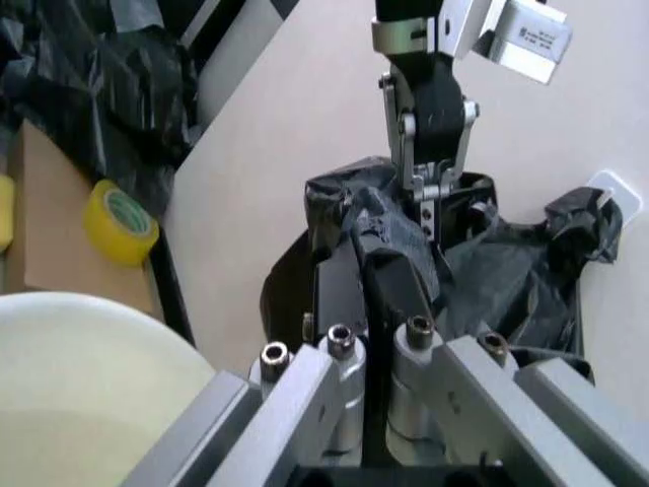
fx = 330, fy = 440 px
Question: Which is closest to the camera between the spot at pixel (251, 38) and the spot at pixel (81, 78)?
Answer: spot at pixel (81, 78)

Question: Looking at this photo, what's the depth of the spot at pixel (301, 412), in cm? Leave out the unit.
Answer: 6.7

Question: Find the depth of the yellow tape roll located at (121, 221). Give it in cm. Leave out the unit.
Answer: 61.0

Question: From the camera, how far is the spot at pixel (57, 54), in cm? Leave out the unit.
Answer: 62.2

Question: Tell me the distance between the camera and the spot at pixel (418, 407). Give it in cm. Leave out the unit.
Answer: 9.0

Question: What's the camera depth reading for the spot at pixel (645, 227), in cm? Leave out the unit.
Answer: 36.1

